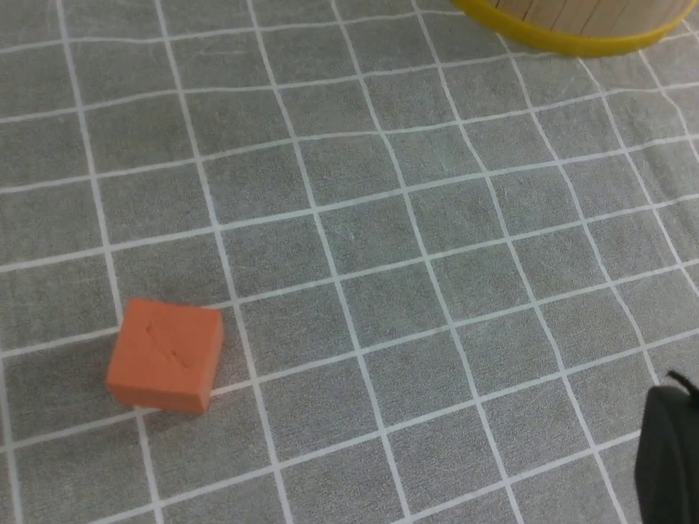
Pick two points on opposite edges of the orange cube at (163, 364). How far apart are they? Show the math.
Physical span ≈ 4.4 cm
Endpoints: (157, 408), (173, 304)
Span in the image = √((173 − 157)² + (408 − 304)²) = 105 px
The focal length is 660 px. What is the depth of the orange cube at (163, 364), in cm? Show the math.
Distance = focal length × physical span / span in the image = 660 × 4.4 / 105 = 27.7 cm
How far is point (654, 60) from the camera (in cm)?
45.6
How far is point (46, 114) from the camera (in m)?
0.326
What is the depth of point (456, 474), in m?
0.300
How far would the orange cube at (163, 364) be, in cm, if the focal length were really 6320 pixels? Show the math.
Distance = focal length × physical span / span in the image = 6320 × 4.4 / 105 = 264.8 cm
